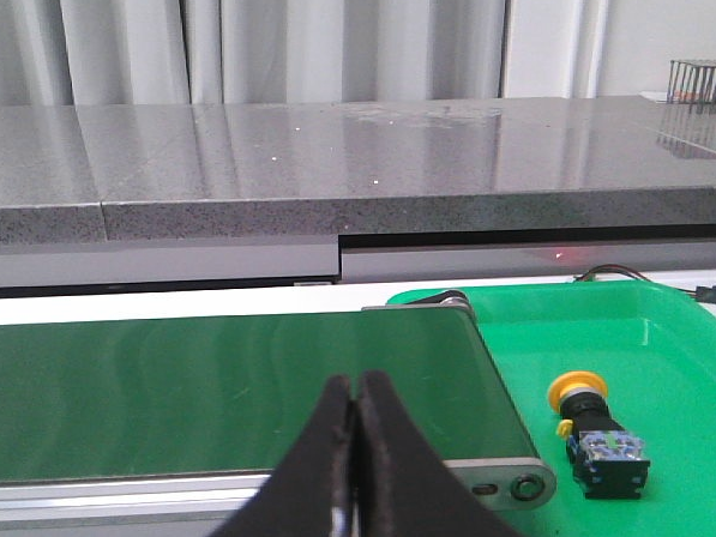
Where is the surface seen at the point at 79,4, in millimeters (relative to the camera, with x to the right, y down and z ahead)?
(-485, -461, 1028)

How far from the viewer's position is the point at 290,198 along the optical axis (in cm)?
55.3

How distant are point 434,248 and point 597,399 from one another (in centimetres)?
25.1

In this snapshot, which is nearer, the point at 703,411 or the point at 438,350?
the point at 438,350

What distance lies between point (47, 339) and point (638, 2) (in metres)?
1.123

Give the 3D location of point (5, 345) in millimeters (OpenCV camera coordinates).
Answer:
(-222, 49, 375)

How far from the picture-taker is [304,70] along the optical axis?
1.115m

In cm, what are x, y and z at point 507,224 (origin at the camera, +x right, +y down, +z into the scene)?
(14.6, -4.3, 57.7)

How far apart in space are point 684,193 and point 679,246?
62mm

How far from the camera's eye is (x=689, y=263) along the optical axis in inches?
24.43

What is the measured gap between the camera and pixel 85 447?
289 millimetres

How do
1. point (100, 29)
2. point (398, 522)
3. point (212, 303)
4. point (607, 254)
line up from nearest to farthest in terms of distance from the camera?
point (398, 522), point (212, 303), point (607, 254), point (100, 29)

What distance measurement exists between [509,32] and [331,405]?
44.68 inches

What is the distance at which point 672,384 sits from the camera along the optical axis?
1.451 ft

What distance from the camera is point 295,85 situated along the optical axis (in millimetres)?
1135

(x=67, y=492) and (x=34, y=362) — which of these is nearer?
(x=67, y=492)

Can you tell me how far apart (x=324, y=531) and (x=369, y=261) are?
0.531 meters

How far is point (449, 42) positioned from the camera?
110.5 cm

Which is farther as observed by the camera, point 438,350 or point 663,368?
point 663,368

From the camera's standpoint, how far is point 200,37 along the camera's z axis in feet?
3.457

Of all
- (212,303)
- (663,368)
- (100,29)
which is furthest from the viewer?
(100,29)

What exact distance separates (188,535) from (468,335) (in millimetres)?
198

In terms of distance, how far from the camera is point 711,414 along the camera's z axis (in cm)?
41.1
